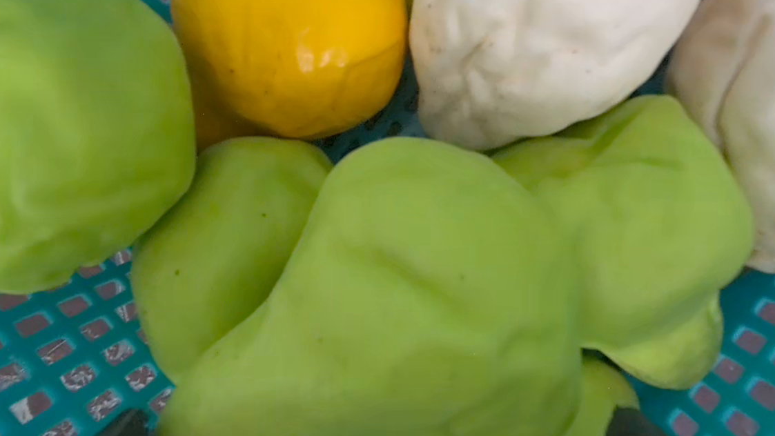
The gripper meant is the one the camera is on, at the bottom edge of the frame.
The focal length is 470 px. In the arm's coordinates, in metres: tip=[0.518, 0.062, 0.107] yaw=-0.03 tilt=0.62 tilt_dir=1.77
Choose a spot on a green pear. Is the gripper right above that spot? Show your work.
Green pear: at (370, 334)
Where the gripper would land: (378, 433)
Gap right in the picture ≈ 0.002 m
Gap up in the picture ≈ 0.022 m
Picture right, in the arm's axes = (cos(yaw), sin(yaw)) = (cos(-0.03), sin(-0.03)) = (1.000, -0.030)
Picture up, in the arm's axes = (-sin(yaw), cos(yaw)) = (0.030, 1.000)
Move = gap right × picture right + gap up × picture up = 0.002 × (1.000, -0.030) + 0.022 × (0.030, 1.000) = (0.003, 0.022) m
New position = tip + move = (0.518, 0.062) + (0.003, 0.022) = (0.521, 0.084) m
Length of the move = √(0.003² + 0.022²) = 0.022 m
Lined up (within 0.02 m)? 0.022 ≥ 0.02, so no
